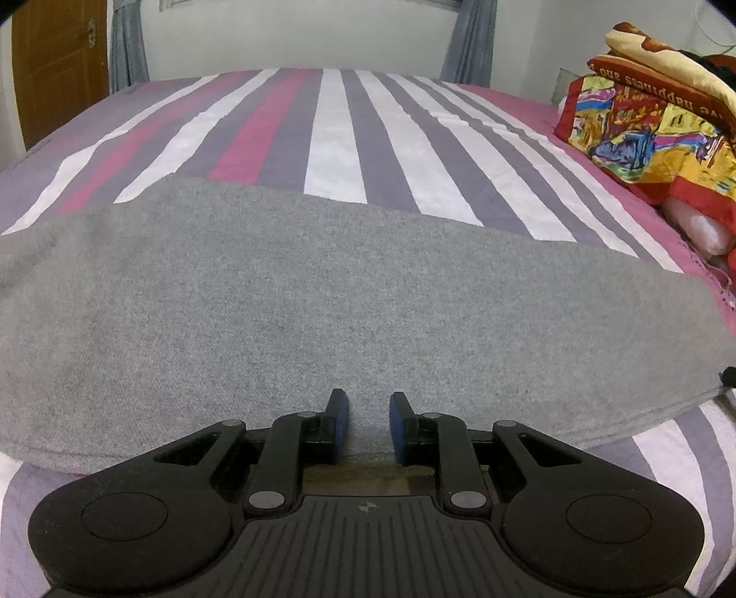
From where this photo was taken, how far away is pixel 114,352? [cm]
About 15.0 cm from the camera.
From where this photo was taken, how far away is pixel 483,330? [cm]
About 19.5 cm from the camera.
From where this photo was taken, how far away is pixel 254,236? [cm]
About 23.0 cm from the camera.
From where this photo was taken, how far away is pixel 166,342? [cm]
About 16.1 cm from the camera.
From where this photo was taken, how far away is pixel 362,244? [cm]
About 23.7 cm from the camera.
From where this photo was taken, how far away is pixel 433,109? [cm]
About 59.5 cm from the camera.
